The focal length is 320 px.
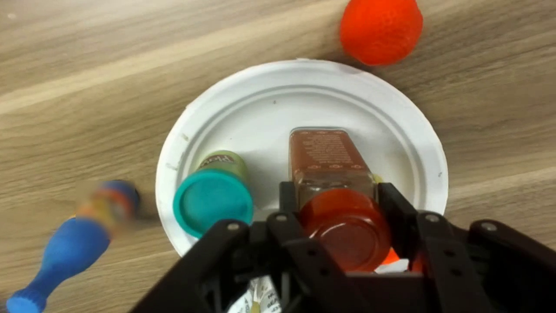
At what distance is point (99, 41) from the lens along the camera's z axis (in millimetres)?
213

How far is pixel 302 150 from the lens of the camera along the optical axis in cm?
18.7

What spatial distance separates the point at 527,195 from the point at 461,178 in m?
0.058

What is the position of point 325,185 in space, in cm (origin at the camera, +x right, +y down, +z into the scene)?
(2.2, 1.3, 15.3)

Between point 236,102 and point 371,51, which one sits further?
point 236,102

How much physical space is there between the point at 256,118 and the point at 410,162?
117 millimetres

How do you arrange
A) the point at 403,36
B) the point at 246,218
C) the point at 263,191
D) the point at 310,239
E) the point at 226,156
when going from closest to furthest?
the point at 310,239 < the point at 403,36 < the point at 246,218 < the point at 226,156 < the point at 263,191

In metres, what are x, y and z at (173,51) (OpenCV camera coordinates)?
(-0.072, -0.072, 0.215)

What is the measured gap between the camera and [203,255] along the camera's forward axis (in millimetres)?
101

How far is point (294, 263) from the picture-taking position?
0.092 metres

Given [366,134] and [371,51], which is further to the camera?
[366,134]

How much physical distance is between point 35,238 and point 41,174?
0.229 feet

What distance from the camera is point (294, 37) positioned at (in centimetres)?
20.9

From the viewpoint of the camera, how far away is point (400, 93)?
206 millimetres

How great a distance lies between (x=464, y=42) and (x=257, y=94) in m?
0.140

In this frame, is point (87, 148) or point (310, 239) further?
point (87, 148)

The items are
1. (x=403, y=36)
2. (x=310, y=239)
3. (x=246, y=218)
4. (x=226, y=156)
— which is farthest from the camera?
(x=226, y=156)

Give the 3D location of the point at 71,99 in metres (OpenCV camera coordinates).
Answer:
(-0.150, -0.042, 0.229)

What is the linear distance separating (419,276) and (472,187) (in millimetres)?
196

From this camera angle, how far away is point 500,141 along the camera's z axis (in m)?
0.239

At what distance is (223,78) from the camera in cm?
22.1

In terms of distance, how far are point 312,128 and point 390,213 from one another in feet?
0.338

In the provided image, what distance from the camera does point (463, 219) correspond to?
0.269m
